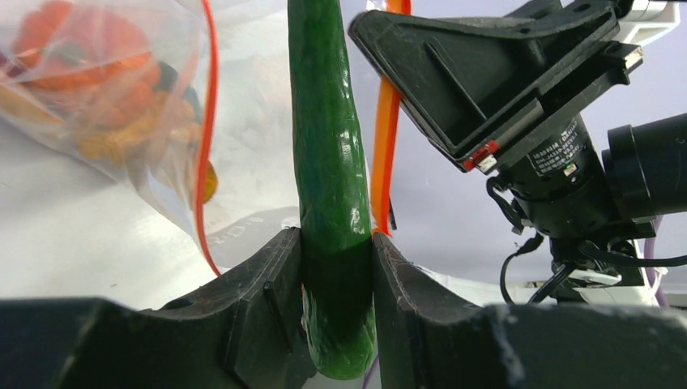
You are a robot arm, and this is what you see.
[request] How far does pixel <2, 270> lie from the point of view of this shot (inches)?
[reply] 9.5
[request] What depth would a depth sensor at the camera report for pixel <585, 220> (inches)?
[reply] 9.0
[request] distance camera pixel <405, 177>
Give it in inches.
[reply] 31.3
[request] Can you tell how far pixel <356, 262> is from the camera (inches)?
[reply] 5.2
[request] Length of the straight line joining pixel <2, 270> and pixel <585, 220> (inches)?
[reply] 15.6
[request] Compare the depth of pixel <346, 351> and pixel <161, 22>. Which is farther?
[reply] pixel <161, 22>
